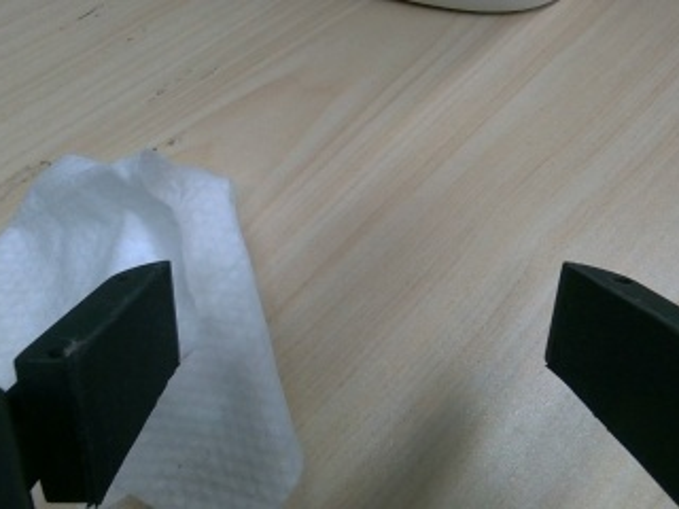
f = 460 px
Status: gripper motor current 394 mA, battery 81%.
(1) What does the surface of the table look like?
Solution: It is pale with a streaky wood-grain pattern and a few small dark marks.
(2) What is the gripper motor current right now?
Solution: The gripper motor current is 394 mA.
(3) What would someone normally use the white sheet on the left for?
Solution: It looks like a paper towel, which is normally used for wiping up spills and cleaning surfaces.
(4) I need to know: is point [453, 73] over 20 in from the camera?
Solution: No
(5) how far away is the crumpled white paper towel at pixel [24, 291] from point [92, 121]
I need it in inches.
Solution: 2.8 in
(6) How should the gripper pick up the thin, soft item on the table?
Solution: Pinch a raised fold gently.
